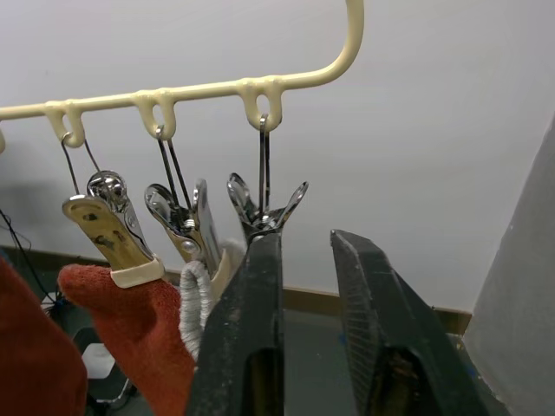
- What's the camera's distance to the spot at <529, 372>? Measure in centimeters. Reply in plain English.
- From where the picture was taken, the spot at <529, 372> is about 70.9 centimeters away.
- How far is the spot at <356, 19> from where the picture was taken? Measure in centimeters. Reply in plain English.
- The spot at <356, 19> appears at a camera distance of 14.8 centimeters.
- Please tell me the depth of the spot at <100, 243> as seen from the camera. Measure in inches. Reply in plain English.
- The distance from the camera to the spot at <100, 243> is 6.5 inches.
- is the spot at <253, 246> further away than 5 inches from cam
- No.
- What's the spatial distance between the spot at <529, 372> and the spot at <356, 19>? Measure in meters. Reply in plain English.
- The 3D distance between the spot at <529, 372> and the spot at <356, 19> comes to 0.868 meters.
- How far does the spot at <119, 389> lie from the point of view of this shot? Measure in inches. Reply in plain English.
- The camera sees the spot at <119, 389> at a depth of 34.7 inches.
